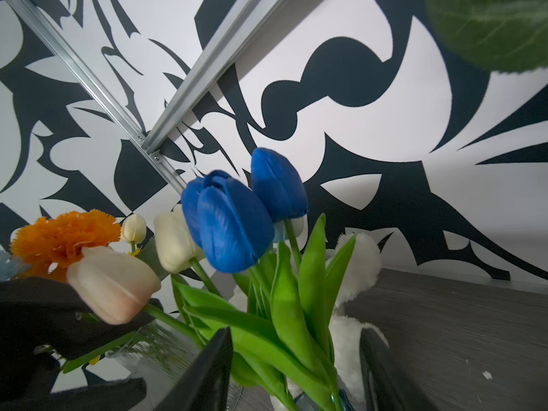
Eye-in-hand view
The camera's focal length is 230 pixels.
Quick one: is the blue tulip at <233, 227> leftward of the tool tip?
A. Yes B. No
A
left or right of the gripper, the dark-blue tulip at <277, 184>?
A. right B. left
B
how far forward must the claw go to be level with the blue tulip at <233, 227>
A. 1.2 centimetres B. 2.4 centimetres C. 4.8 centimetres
B
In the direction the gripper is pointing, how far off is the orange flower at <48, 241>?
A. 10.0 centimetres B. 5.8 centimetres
A
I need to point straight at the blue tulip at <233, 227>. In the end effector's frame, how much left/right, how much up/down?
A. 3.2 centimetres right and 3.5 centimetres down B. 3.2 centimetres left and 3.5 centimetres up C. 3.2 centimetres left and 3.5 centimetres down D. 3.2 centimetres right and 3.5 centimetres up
B
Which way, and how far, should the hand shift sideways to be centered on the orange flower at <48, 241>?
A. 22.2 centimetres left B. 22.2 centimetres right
A
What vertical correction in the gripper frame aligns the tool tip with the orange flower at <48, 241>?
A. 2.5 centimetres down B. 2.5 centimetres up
A
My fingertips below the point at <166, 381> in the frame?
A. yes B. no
B
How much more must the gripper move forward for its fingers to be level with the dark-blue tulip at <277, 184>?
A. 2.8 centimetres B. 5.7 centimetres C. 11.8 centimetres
B
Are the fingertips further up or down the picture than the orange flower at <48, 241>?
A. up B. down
B
